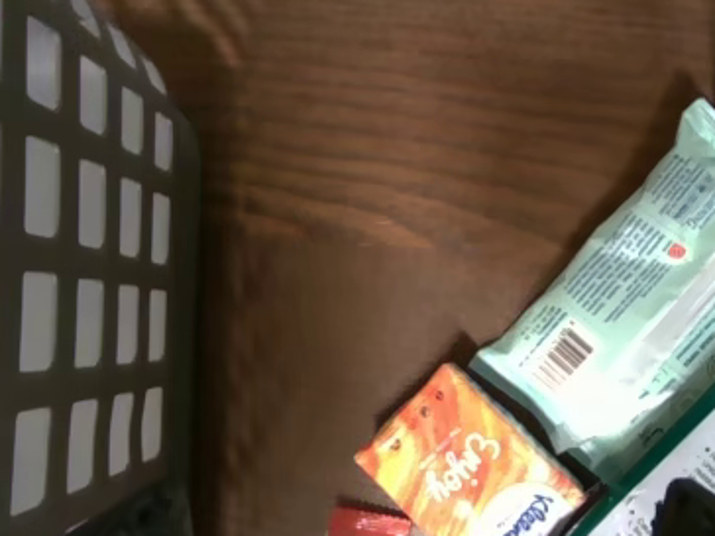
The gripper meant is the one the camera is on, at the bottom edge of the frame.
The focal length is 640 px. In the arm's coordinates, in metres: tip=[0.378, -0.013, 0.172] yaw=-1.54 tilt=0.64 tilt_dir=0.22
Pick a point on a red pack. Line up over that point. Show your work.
Red pack: at (368, 535)
Where the gripper would land: (476, 445)
Error right in the picture: about -0.047 m
Error up in the picture: about -0.040 m
Picture right, in the arm's axes = (cos(yaw), sin(yaw)) = (cos(-1.54), sin(-1.54)) = (0.031, -1.000)
Picture up, in the arm's axes = (-sin(yaw), cos(yaw)) = (1.000, 0.031)
Move = error right * picture right + error up * picture up = -0.047 * (0.031, -1.000) + (-0.040) * (1.000, 0.031) = (-0.041, 0.046) m
Target = tip + move = (0.378, -0.013) + (-0.041, 0.046) = (0.337, 0.033) m
Length of the move = sqrt((-0.041)^2 + 0.046^2) = 0.062 m
Lined up before moving (within 0.02 m)? 0.062 >= 0.02, so no
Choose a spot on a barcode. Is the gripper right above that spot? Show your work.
Barcode: at (568, 354)
Where the gripper would land: (476, 445)
Error right in the picture: about 0.035 m
Error up in the picture: about 0.035 m
Picture right, in the arm's axes = (cos(yaw), sin(yaw)) = (cos(-1.54), sin(-1.54)) = (0.031, -1.000)
Picture up, in the arm's axes = (-sin(yaw), cos(yaw)) = (1.000, 0.031)
Move = error right * picture right + error up * picture up = 0.035 * (0.031, -1.000) + 0.035 * (1.000, 0.031) = (0.036, -0.034) m
Target = tip + move = (0.378, -0.013) + (0.036, -0.034) = (0.414, -0.047) m
Length of the move = sqrt(0.036^2 + (-0.034)^2) = 0.050 m
Lined up (within 0.02 m)? 0.050 >= 0.02, so no
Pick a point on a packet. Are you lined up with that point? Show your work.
Packet: at (482, 489)
Where the gripper would land: (476, 445)
Error right in the picture: about 0.002 m
Error up in the picture: about -0.016 m
Picture right, in the arm's axes = (cos(yaw), sin(yaw)) = (cos(-1.54), sin(-1.54)) = (0.031, -1.000)
Picture up, in the arm's axes = (-sin(yaw), cos(yaw)) = (1.000, 0.031)
Move = error right * picture right + error up * picture up = 0.002 * (0.031, -1.000) + (-0.016) * (1.000, 0.031) = (-0.016, -0.002) m
Target = tip + move = (0.378, -0.013) + (-0.016, -0.002) = (0.362, -0.015) m
Length of the move = sqrt((-0.016)^2 + (-0.002)^2) = 0.016 m
Lined up (within 0.02 m)? 0.016 < 0.02, so yes
